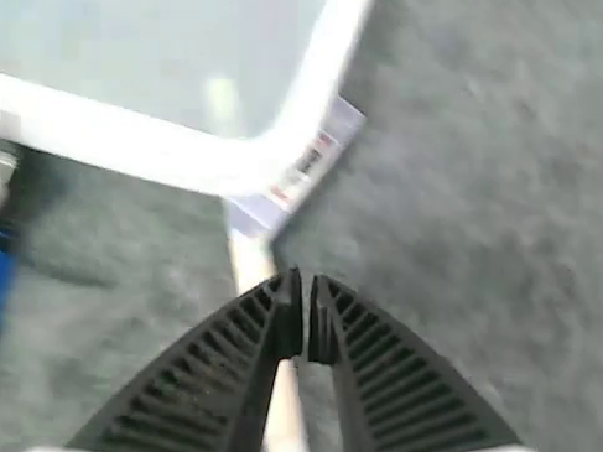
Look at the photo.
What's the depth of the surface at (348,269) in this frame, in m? Roughly 0.203 metres from the viewpoint.
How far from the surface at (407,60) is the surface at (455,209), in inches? approx 2.7 inches
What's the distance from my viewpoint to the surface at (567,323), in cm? Looks like 19.5 centimetres.
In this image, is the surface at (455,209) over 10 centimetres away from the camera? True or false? True
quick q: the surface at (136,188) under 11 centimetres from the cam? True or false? False
